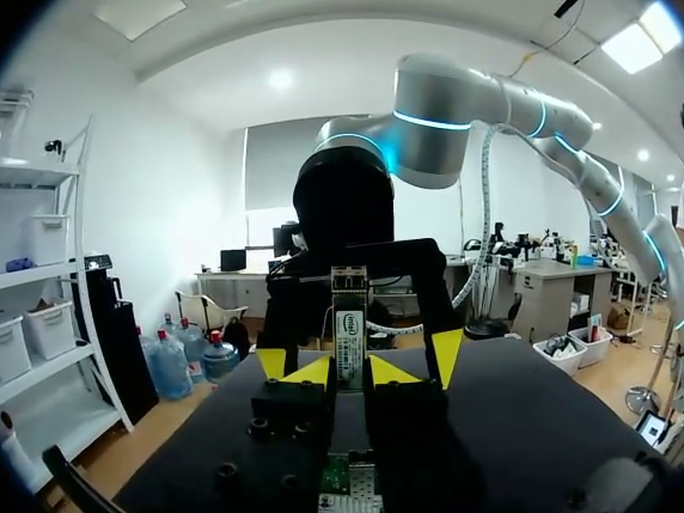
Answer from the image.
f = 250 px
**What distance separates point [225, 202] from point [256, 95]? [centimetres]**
151.9 centimetres.

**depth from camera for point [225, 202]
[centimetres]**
310.8 centimetres.

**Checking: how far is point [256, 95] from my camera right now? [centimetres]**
215.4 centimetres.

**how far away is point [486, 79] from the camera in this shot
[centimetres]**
21.2 centimetres.

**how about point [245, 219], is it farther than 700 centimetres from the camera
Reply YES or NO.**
NO.

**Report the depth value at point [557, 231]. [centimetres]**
235.7 centimetres.

